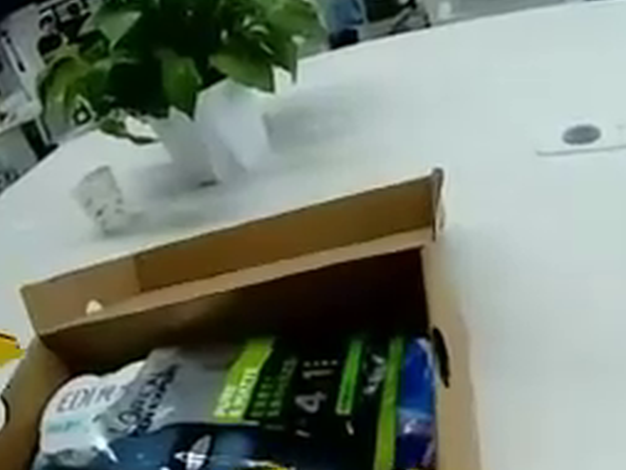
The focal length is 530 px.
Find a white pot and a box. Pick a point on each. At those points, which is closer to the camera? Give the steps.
White pot: at (214, 147), depth ~ 66.9 cm
Box: at (347, 263), depth ~ 27.6 cm
Depths: 27.6 < 66.9
Closer to the camera: box
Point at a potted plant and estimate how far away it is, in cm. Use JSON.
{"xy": [176, 53], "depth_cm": 57.2}
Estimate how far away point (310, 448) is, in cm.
21.1
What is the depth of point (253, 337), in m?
0.30
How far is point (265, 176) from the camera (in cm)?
66.0
